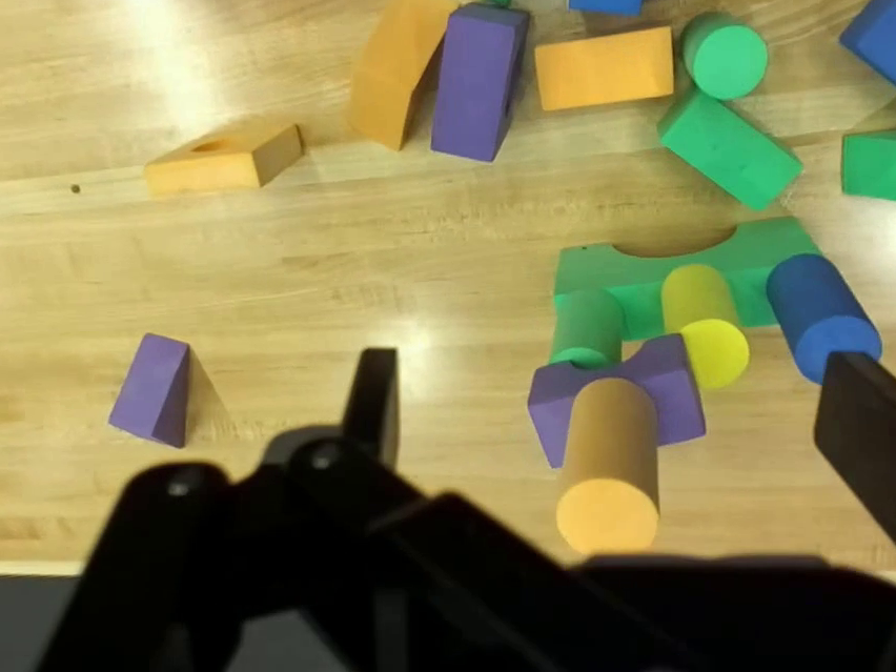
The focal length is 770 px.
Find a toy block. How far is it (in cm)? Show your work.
Location: (607, 70)
Opposite edges: (536, 77), (673, 60)
Size in pixels = √((673 - 536)² + (77 - 60)²) = 138 px
Actual size ≈ 7.6 cm
Depth = focal length · actual size / size in pixels = 770 · 7.6 / 138 = 42.4 cm
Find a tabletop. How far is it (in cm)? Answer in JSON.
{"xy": [322, 263], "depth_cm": 55.6}
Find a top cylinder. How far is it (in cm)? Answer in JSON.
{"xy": [612, 461], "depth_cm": 28.6}
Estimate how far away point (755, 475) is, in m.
0.567
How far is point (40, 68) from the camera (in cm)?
53.4
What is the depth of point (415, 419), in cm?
59.8
